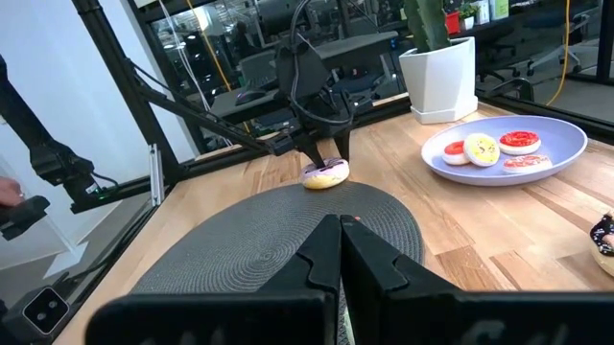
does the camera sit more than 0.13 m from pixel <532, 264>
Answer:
Yep
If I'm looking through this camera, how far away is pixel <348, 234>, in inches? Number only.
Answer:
3.4
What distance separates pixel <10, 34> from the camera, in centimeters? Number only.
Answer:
230.7
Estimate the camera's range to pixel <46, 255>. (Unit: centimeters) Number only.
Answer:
260.8
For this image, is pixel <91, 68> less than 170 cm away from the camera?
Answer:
Nope
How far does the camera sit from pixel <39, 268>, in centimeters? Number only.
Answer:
253.5
